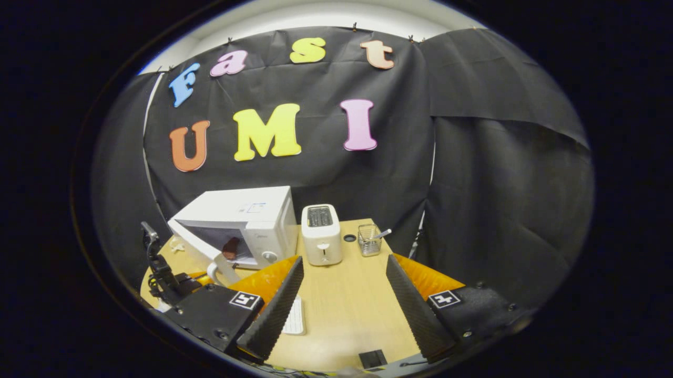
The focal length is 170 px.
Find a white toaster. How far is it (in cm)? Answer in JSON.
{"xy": [321, 229], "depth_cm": 53.0}
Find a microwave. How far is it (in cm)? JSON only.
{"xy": [234, 226], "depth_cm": 39.7}
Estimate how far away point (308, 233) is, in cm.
50.9
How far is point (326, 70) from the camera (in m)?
0.66
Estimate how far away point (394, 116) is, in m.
0.78
